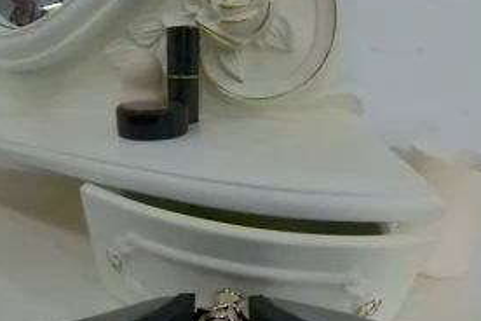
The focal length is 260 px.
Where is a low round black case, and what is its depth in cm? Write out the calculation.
Location: (150, 122)
Edges: (115, 121), (187, 121)
Size in the image = 187 - 115 = 72 px
Actual size ~ 4.8 cm
Distance = focal length * actual size / size in the image = 260 * 4.8 / 72 = 17.3 cm
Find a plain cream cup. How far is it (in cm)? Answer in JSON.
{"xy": [460, 206], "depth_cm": 14.4}
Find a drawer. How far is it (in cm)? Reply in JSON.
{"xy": [236, 241], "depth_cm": 11.1}
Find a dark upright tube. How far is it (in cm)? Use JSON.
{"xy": [180, 74], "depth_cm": 19.4}
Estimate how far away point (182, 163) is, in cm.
13.4
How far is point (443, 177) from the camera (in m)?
0.15
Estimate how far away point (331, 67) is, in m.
0.21
